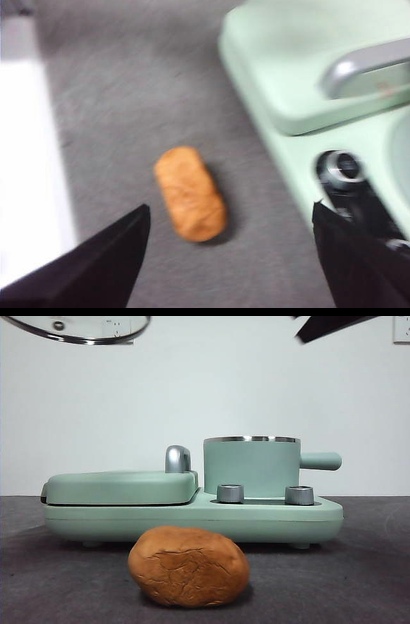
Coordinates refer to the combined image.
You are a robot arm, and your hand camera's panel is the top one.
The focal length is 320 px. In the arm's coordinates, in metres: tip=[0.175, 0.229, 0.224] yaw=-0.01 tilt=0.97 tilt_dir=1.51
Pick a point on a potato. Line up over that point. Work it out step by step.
Potato: pixel (191, 192)
Where the gripper would land: (211, 295)
Error right in the image ≈ -0.025 m
Error up in the image ≈ 0.078 m
Image right, in the arm's axes = (cos(yaw), sin(yaw)) = (cos(-0.01), sin(-0.01)) = (1.000, -0.010)
Image up, in the arm's axes = (-sin(yaw), cos(yaw)) = (0.010, 1.000)
Move = error right * image right + error up * image up = -0.025 * (1.000, -0.010) + 0.078 * (0.010, 1.000) = (-0.024, 0.078) m
Goal = tip + move = (0.175, 0.229) + (-0.024, 0.078) = (0.151, 0.307) m
Length of the move = sqrt((-0.024)^2 + 0.078^2) = 0.082 m
Lined up before moving (within 0.02 m)? 0.082 >= 0.02, so no
